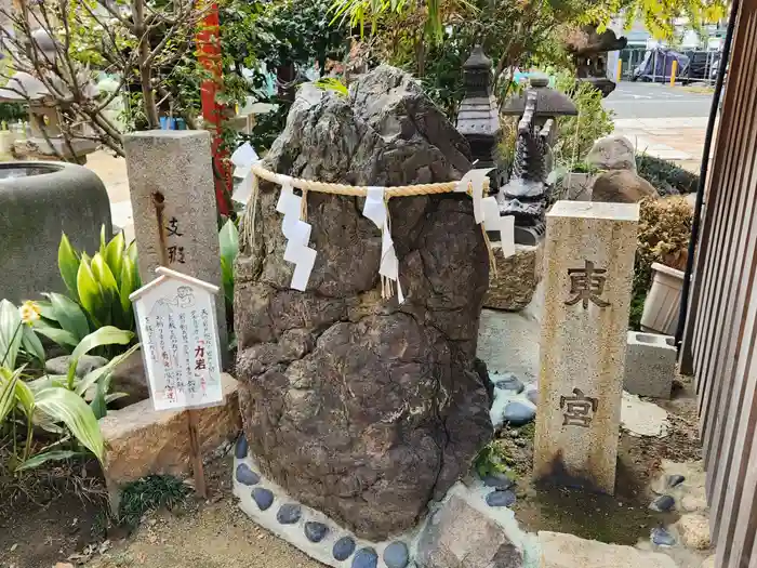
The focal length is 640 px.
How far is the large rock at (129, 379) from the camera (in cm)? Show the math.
Edges: (134, 351), (134, 403)
Physical span ≈ 28.5 cm
Apparent span = 403 - 351 = 52 px
Distance = focal length × physical span / apparent span = 640 × 28.5 / 52 = 350.8 cm
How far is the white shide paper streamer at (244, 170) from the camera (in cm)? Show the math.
Edges: (248, 142), (234, 201)
Physical span ≈ 27.9 cm
Apparent span = √((248 - 234)² + (201 - 142)²) = 61 px
Distance = focal length × physical span / apparent span = 640 × 27.9 / 61 = 292.7 cm
